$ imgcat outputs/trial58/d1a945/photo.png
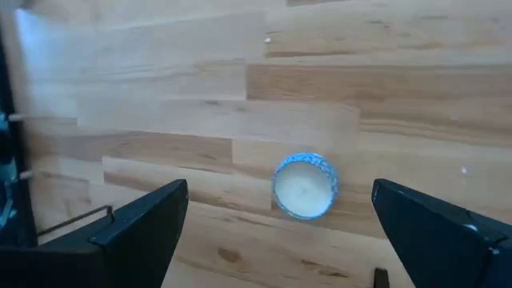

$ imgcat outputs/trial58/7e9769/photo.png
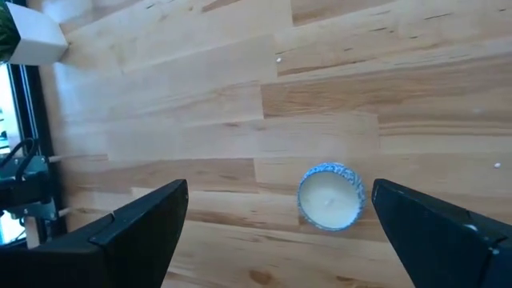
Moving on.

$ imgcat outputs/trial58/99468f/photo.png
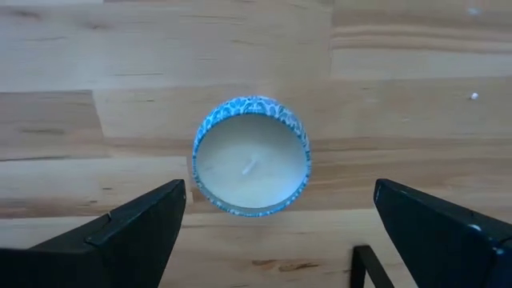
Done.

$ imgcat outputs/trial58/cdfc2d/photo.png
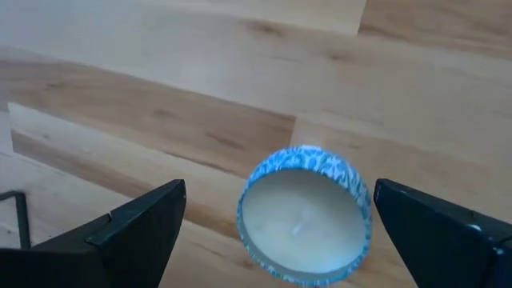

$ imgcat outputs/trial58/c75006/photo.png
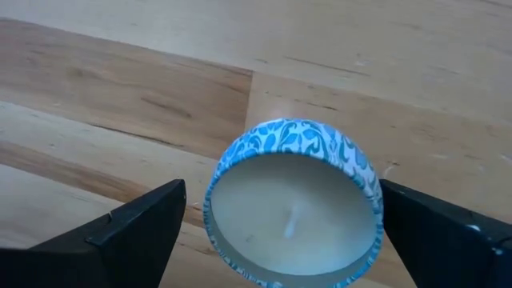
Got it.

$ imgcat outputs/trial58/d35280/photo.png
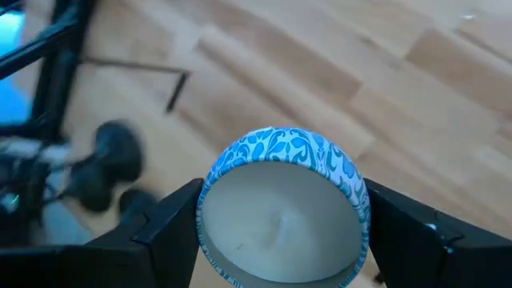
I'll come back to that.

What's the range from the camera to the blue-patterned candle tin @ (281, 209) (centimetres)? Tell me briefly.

Maybe 9.1 centimeters.

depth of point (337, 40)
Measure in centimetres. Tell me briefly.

Around 30.5 centimeters.

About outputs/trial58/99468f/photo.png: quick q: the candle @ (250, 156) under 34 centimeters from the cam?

Yes.

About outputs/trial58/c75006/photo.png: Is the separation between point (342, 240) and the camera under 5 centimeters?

No.

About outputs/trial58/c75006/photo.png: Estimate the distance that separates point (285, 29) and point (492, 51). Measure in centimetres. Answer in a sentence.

I get 6.3 centimeters.

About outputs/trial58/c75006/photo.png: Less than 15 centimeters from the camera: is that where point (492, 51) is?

Yes.

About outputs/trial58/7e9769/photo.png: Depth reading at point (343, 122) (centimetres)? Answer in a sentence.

It's about 25.8 centimeters away.

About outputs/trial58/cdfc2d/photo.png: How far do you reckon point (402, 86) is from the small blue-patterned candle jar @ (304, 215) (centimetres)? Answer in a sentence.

I get 7.6 centimeters.

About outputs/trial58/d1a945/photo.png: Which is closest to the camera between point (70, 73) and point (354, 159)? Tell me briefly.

Closer: point (354, 159)

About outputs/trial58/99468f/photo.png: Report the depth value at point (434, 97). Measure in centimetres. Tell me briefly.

15.5 centimeters, roughly.

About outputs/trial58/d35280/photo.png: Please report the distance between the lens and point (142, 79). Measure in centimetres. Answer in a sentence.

It's 43.1 centimeters away.

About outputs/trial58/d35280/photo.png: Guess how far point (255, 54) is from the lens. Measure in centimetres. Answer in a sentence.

I'd estimate 34.8 centimeters.

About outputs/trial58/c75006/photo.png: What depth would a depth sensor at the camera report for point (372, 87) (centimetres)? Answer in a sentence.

It's about 8.7 centimeters away.

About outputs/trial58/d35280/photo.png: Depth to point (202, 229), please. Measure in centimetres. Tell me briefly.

Depth: 9.3 centimeters.

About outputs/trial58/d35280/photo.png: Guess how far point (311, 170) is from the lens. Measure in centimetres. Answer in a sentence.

Point (311, 170) sits about 8.2 centimeters away.

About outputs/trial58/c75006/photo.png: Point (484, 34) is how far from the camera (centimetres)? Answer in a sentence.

The camera is 7.5 centimeters from point (484, 34).

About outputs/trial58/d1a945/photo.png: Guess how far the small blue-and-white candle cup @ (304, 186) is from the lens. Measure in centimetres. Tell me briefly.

About 24.9 centimeters from the camera.

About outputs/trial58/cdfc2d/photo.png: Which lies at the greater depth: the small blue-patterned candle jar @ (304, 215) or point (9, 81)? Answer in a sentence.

Point (9, 81), it's more distant.

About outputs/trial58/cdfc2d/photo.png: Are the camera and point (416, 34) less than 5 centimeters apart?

No.

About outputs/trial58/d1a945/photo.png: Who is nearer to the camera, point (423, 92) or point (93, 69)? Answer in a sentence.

Point (423, 92) is nearer.

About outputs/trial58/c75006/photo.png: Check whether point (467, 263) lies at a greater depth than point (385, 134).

No.

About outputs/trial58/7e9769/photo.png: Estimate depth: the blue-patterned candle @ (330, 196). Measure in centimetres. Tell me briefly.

Roughly 24.6 centimeters.

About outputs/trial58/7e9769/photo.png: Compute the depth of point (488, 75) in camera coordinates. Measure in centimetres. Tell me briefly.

Around 20.3 centimeters.

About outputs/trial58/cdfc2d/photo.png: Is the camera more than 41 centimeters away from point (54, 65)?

No.

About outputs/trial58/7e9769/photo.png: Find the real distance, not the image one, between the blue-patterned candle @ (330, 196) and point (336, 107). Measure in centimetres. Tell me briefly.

About 8.8 centimeters, straight-line.

